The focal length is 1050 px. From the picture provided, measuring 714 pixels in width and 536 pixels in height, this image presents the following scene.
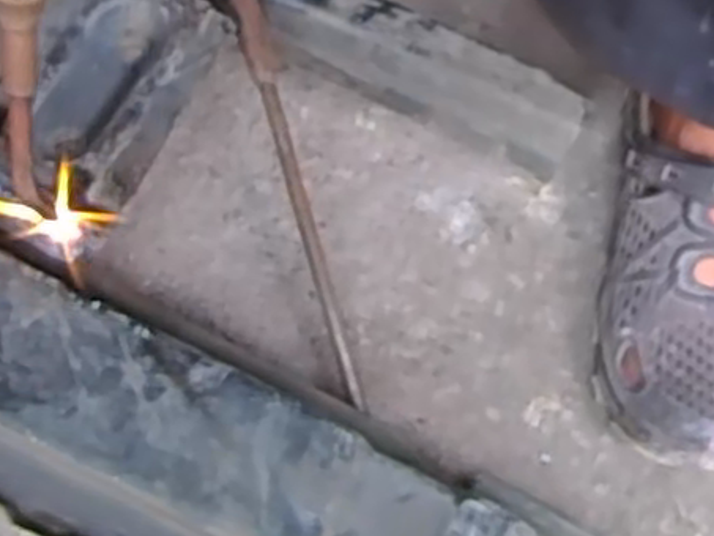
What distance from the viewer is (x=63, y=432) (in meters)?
0.449

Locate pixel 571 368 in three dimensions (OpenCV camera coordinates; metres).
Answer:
(0.118, 0.056, 0.599)

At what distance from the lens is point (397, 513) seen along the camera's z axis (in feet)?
1.565

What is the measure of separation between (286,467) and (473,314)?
0.589 ft

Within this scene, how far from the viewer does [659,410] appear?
1.818 ft

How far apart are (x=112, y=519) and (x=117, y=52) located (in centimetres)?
24.3

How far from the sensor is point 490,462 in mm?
567

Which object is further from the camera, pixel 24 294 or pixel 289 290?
pixel 289 290

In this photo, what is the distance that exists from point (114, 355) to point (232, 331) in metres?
0.127

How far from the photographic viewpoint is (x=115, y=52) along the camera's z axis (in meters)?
0.550

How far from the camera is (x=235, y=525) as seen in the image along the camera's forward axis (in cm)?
45.4

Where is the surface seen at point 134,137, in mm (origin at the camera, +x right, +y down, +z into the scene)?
(-112, -66, 522)

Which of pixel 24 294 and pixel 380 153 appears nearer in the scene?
pixel 24 294

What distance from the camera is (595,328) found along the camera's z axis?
0.607 m

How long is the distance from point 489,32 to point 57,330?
35.9 cm

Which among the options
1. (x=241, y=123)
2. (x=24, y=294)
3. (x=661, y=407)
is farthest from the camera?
(x=241, y=123)

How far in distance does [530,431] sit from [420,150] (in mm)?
180

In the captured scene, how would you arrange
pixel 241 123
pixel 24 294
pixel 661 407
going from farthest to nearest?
pixel 241 123
pixel 661 407
pixel 24 294

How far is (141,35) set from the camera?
55.7 cm

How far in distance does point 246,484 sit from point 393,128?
267mm

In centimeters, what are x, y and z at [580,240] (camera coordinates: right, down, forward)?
(13.0, -1.6, 63.3)

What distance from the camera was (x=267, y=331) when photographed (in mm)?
585
